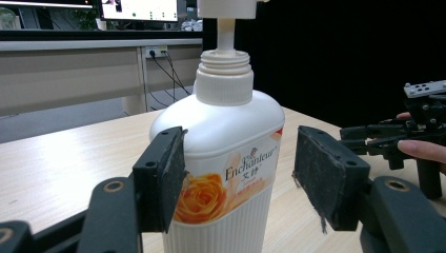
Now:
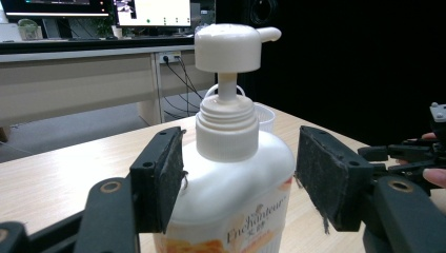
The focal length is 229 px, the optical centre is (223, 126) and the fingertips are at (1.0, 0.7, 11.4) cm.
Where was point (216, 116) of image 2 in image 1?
[215, 62]
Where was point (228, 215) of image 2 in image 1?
[227, 151]
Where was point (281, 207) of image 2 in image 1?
[272, 156]
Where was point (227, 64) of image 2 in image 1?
[227, 9]
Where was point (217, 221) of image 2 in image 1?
[217, 155]
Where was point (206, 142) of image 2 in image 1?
[206, 88]
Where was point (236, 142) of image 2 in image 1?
[233, 87]
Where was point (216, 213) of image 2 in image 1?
[216, 147]
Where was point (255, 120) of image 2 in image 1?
[250, 69]
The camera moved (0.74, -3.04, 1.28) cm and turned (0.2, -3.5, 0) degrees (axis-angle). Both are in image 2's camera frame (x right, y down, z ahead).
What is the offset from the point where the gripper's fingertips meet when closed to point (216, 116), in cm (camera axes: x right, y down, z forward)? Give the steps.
Match in image 1: (215, 62)
Lens distortion: small
Corrected for the turn = (215, 62) rotated by (-0.2, 3.5, 0) degrees = (229, 63)
Disparity in y = 63 − 116 = -53 px
Pixels from centre = 63 − 126 = -63 px
Depth = (focal length × move down − pixels from centre × move ahead) ÷ disparity = (229 × (-3.04) − (-63) × 1.28) ÷ (-53) = (-696.16 − (-80.64)) ÷ (-53) = -615.52 ÷ (-53) = 11.6 cm
Right of the camera = (x − centre x) × depth ÷ focal length = (216 − 223) × 11.6 ÷ 229 = -0.4 cm
Down from the camera = (y − centre y) × depth ÷ focal length = (116 − 126) × 11.6 ÷ 229 = -0.5 cm
Offset = (right, down, depth) − fingertips = (-0.4, -0.5, 11.6) − (1.0, 0.7, 11.4) = (-1.4, -1.2, 0.2) cm
Between the fingers? maybe
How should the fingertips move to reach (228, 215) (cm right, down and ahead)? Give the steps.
Match in image 1: (227, 151)
Lens distortion: small
Corrected for the turn = (227, 151) rotated by (-0.2, 3.5, 0) degrees = (241, 152)
Disparity in y = 152 − 215 = -63 px
Pixels from centre = 152 − 126 = 26 px
Depth = (focal length × move down − pixels from centre × move ahead) ÷ disparity = (229 × (-3.04) − 26 × 1.28) ÷ (-63) = (-696.16 − 33.28) ÷ (-63) = -729.44 ÷ (-63) = 11.6 cm
Right of the camera = (x − centre x) × depth ÷ focal length = (228 − 223) × 11.6 ÷ 229 = 0.3 cm
Down from the camera = (y − centre y) × depth ÷ focal length = (215 − 126) × 11.6 ÷ 229 = 4.5 cm
Offset = (right, down, depth) − fingertips = (0.3, 4.5, 11.6) − (1.0, 0.7, 11.4) = (-0.7, 3.8, 0.2) cm
Between the fingers? no
